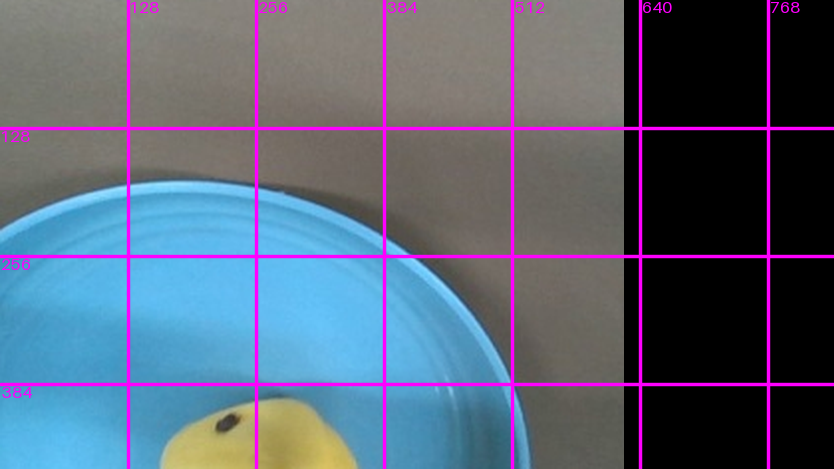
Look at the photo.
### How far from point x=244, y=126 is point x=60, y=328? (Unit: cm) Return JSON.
{"result_cm": 8}

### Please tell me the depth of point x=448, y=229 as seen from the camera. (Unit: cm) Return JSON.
{"result_cm": 23}

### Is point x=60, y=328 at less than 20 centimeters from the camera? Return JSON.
{"result": false}

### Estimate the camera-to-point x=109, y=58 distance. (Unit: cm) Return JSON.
{"result_cm": 22}

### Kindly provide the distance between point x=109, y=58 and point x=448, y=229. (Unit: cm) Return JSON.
{"result_cm": 11}

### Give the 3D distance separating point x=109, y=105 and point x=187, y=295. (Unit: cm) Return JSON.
{"result_cm": 6}

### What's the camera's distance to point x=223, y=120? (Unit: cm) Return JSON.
{"result_cm": 22}

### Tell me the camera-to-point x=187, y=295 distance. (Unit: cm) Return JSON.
{"result_cm": 23}

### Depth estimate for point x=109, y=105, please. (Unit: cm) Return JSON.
{"result_cm": 23}

